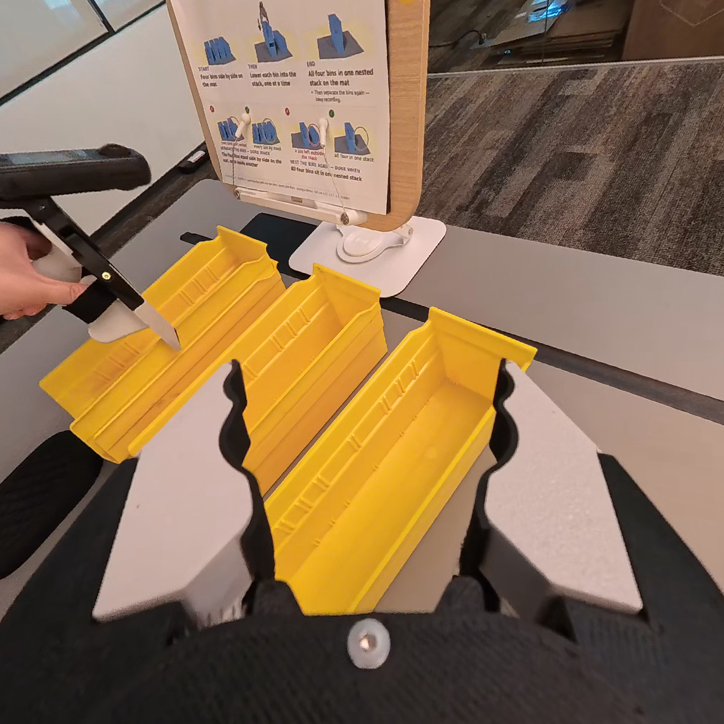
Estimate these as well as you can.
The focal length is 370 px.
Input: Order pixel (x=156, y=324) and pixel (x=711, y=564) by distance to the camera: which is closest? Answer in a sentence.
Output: Between pixel (x=156, y=324) and pixel (x=711, y=564), the one that comes first in depth is pixel (x=711, y=564).
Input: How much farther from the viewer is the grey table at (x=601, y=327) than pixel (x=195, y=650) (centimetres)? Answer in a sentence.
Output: The grey table at (x=601, y=327) sits deeper in the scene than pixel (x=195, y=650), by 35.5 cm.
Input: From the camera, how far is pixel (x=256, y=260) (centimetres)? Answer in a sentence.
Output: From the viewpoint of this photo, pixel (x=256, y=260) is 49.1 cm away.
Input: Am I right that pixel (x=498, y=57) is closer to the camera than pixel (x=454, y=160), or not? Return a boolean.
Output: false
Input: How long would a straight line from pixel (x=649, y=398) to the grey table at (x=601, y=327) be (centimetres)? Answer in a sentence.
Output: The estimated distance from the grey table at (x=601, y=327) to pixel (x=649, y=398) is 9.4 cm.
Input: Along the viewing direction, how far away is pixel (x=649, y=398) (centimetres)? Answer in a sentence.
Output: The range from the camera to pixel (x=649, y=398) is 34.5 cm.
